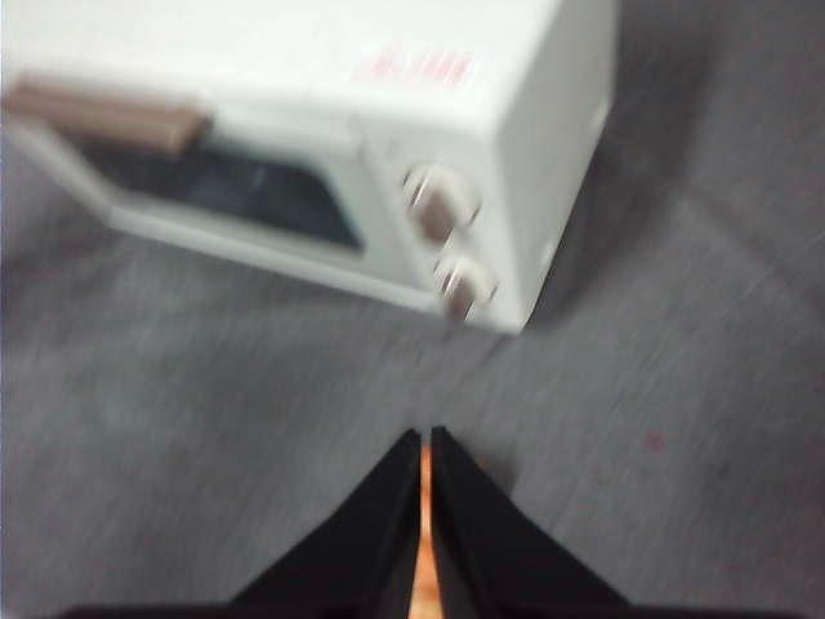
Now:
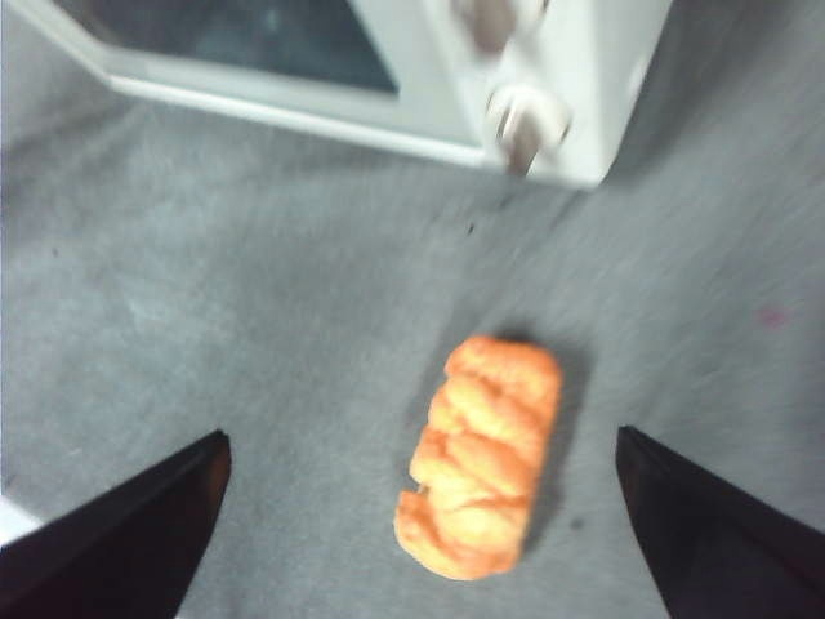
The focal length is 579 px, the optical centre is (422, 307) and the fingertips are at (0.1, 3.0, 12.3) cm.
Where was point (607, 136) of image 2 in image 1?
[525, 296]
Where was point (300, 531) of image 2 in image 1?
out of view
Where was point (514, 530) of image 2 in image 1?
out of view
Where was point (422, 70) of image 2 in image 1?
[384, 238]
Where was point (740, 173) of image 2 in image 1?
[630, 326]
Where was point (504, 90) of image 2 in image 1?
[447, 259]
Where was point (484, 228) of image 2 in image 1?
[429, 357]
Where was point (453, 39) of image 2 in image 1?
[410, 224]
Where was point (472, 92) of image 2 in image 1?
[423, 258]
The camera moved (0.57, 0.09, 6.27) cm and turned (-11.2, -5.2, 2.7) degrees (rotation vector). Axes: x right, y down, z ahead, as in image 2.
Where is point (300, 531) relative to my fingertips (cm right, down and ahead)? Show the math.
Match in image 1: out of view, so can't triangulate
Depth by eye ≈ 30.7 cm
Right of the camera = (x − centre x) × depth ÷ focal length = (300 − 422) × 30.7 ÷ 579 = -6.5 cm
Down from the camera = (y − centre y) × depth ÷ focal length = (531 − 307) × 30.7 ÷ 579 = 11.9 cm
From the fingertips = (right, down, depth) − fingertips = (-6.5, 11.9, 30.7) − (0.1, 3.0, 12.3) = (-6.6, 8.9, 18.4) cm
If I closed now, would that point be between the fingertips? no
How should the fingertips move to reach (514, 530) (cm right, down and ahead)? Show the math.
Match in image 1: out of view, so can't triangulate
Depth by eye ≈ 24.8 cm
Right of the camera = (x − centre x) × depth ÷ focal length = (514 − 422) × 24.8 ÷ 579 = 3.9 cm
Down from the camera = (y − centre y) × depth ÷ focal length = (530 − 307) × 24.8 ÷ 579 = 9.6 cm
From the fingertips = (right, down, depth) − fingertips = (3.9, 9.6, 24.8) − (0.1, 3.0, 12.3) = (3.8, 6.6, 12.5) cm
If I closed now, would that point be between the fingertips? no
